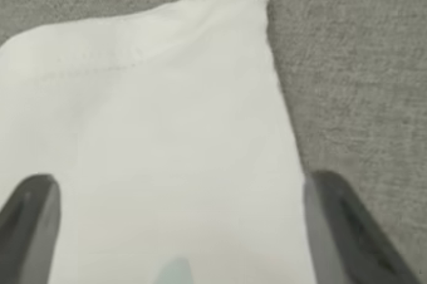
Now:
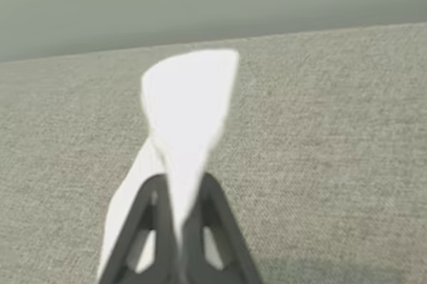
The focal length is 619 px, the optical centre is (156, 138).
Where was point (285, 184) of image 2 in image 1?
out of view
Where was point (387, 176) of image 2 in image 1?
out of view
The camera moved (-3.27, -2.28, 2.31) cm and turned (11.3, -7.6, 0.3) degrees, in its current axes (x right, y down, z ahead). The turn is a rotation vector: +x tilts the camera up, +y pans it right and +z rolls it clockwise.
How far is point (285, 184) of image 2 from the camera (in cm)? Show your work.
Same point in image 1: out of view, so can't triangulate
Depth ≈ 20.0 cm
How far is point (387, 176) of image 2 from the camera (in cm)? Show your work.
Same point in image 1: out of view, so can't triangulate
Depth ≈ 18.4 cm
